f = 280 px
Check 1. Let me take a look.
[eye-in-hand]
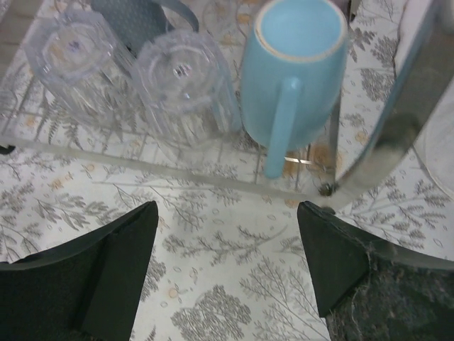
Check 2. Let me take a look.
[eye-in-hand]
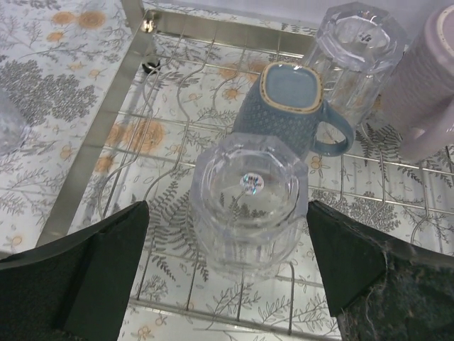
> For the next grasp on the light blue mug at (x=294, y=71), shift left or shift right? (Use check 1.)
right
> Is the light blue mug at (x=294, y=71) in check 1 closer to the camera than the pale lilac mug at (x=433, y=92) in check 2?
Yes.
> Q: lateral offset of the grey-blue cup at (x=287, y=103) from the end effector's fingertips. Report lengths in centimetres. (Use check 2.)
right 3.7
